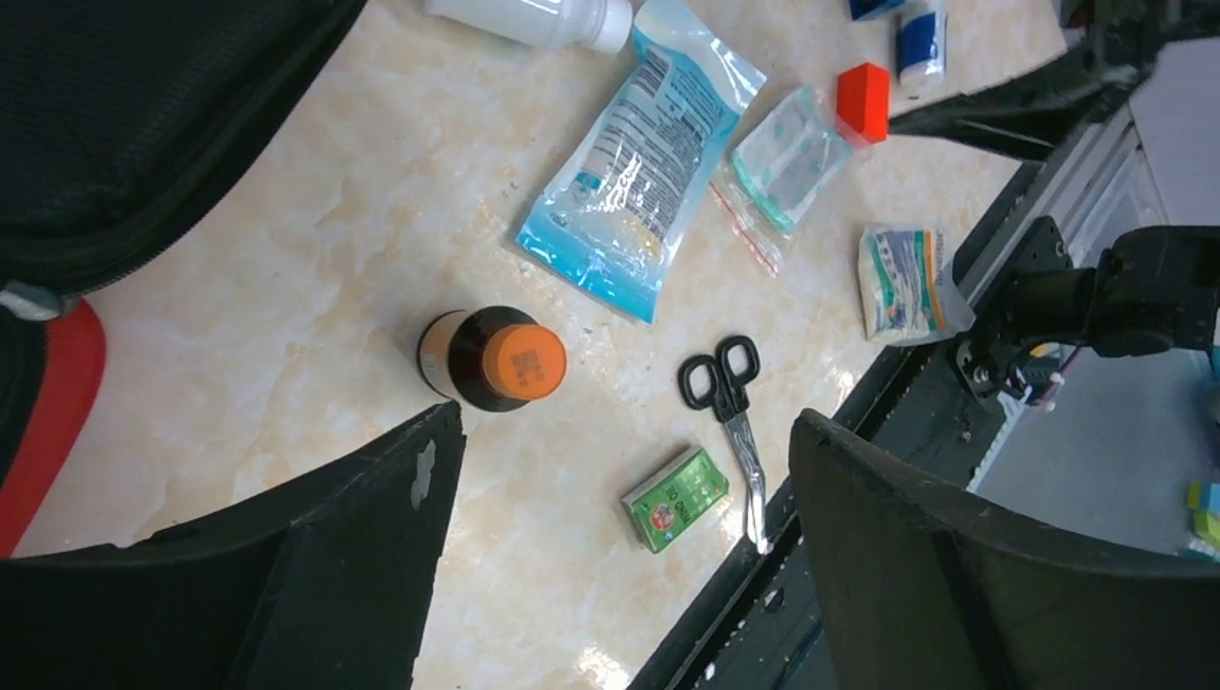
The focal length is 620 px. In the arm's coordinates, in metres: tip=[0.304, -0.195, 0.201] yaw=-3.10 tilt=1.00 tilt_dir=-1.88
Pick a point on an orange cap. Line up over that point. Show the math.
Orange cap: at (522, 355)
Where the gripper would land: (493, 405)
Gap right in the picture ≈ 0.005 m
Gap up in the picture ≈ 0.019 m
Picture right, in the arm's axes = (cos(yaw), sin(yaw)) = (cos(-3.10), sin(-3.10)) = (-0.999, -0.042)
Picture up, in the arm's axes = (-sin(yaw), cos(yaw)) = (0.042, -0.999)
Move = gap right × picture right + gap up × picture up = 0.005 × (-0.999, -0.042) + 0.019 × (0.042, -0.999) = (-0.004, -0.019) m
Goal = tip + move = (0.304, -0.195) + (-0.004, -0.019) = (0.300, -0.214) m
Length of the move = √((-0.004)² + (-0.019)²) = 0.019 m
Already lined up (within 0.02 m)? 0.019 < 0.02, so yes
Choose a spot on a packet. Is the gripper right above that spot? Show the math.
Packet: at (607, 222)
Where the gripper would land: (493, 405)
Gap right in the picture ≈ 0.082 m
Gap up in the picture ≈ 0.096 m
Picture right, in the arm's axes = (cos(yaw), sin(yaw)) = (cos(-3.10), sin(-3.10)) = (-0.999, -0.042)
Picture up, in the arm's axes = (-sin(yaw), cos(yaw)) = (0.042, -0.999)
Move = gap right × picture right + gap up × picture up = 0.082 × (-0.999, -0.042) + 0.096 × (0.042, -0.999) = (-0.078, -0.099) m
Goal = tip + move = (0.304, -0.195) + (-0.078, -0.099) = (0.226, -0.294) m
Length of the move = √((-0.078)² + (-0.099)²) = 0.126 m
Lined up (within 0.02 m)? 0.126 ≥ 0.02, so no
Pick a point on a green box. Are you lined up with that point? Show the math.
Green box: at (684, 489)
Where the gripper would land: (493, 405)
Gap right in the picture ≈ 0.134 m
Gap up in the picture ≈ -0.056 m
Picture right, in the arm's axes = (cos(yaw), sin(yaw)) = (cos(-3.10), sin(-3.10)) = (-0.999, -0.042)
Picture up, in the arm's axes = (-sin(yaw), cos(yaw)) = (0.042, -0.999)
Move = gap right × picture right + gap up × picture up = 0.134 × (-0.999, -0.042) + (-0.056) × (0.042, -0.999) = (-0.136, 0.050) m
Goal = tip + move = (0.304, -0.195) + (-0.136, 0.050) = (0.168, -0.145) m
Length of the move = √((-0.136)² + 0.050²) = 0.145 m
Lined up (within 0.02 m)? 0.145 ≥ 0.02, so no
